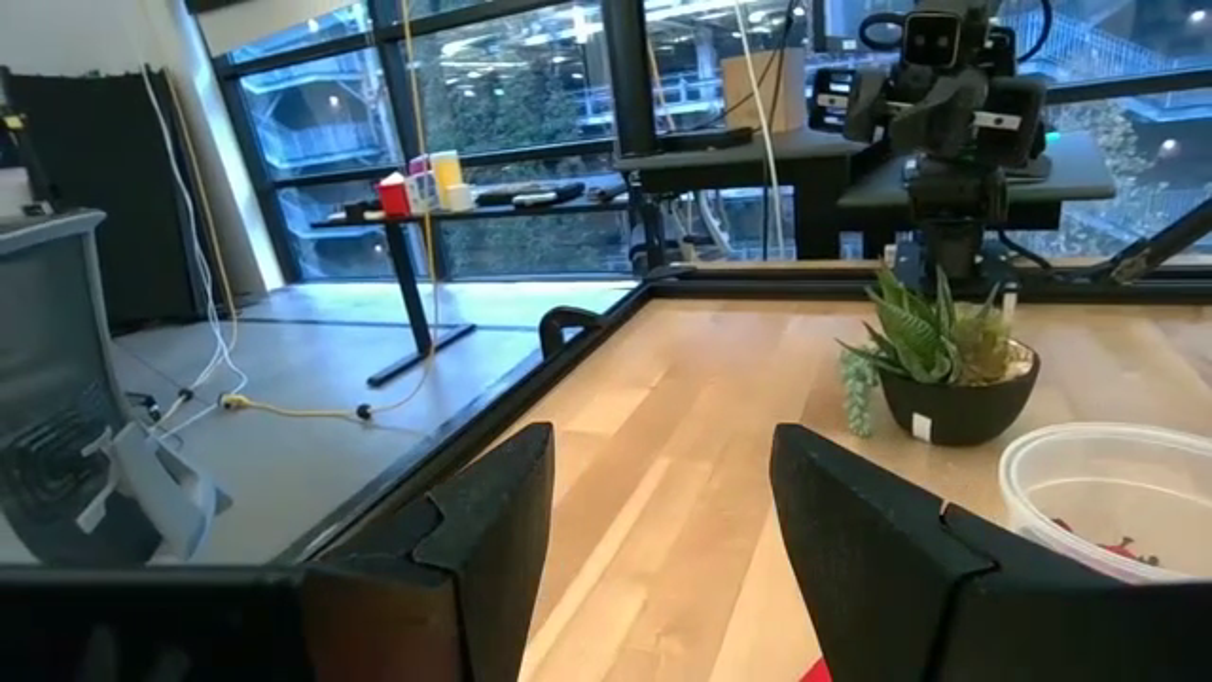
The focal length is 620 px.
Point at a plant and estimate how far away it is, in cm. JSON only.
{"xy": [940, 341], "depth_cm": 38.7}
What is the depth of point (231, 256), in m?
3.491
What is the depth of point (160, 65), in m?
3.134
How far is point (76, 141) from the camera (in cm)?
311.4
